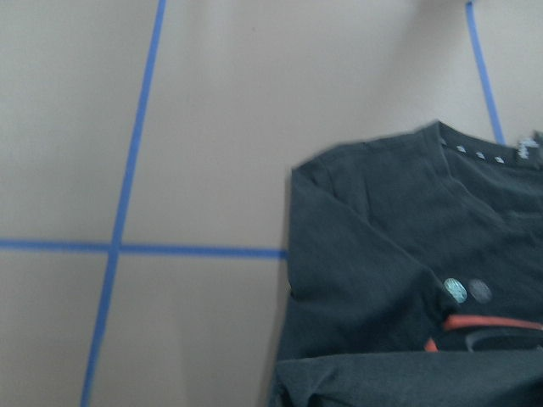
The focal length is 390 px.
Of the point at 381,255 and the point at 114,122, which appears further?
the point at 114,122

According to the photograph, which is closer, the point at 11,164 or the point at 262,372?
the point at 262,372

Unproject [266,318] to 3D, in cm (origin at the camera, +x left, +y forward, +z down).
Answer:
(0.5, 35.5, 10.1)

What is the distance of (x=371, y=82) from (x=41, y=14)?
1.394 feet

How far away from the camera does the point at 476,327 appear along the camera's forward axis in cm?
34.6

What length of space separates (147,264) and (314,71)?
0.952 feet

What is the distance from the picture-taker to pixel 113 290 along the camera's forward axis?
36.4cm

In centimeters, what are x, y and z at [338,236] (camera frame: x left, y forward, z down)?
(-6.3, 37.3, 2.9)

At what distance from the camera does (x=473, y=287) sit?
36.0 cm

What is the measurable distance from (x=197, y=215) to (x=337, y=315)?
165 millimetres

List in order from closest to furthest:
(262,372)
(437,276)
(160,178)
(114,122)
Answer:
(262,372) < (437,276) < (160,178) < (114,122)

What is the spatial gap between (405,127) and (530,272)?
0.630ft

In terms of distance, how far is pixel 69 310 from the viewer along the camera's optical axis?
35.7 cm

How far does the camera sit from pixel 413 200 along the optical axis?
392mm

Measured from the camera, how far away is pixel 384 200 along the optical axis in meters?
0.396

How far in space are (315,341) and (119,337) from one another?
17.2cm

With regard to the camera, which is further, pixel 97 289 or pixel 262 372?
pixel 97 289

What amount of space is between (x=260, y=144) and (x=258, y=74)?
97 millimetres

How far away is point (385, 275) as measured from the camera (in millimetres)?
360

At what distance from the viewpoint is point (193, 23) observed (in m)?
0.497

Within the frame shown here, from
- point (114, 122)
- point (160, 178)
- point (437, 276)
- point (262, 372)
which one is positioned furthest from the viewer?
point (114, 122)

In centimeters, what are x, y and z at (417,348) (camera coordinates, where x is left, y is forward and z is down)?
(-12.4, 33.7, 12.2)

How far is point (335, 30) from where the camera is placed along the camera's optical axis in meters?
0.497
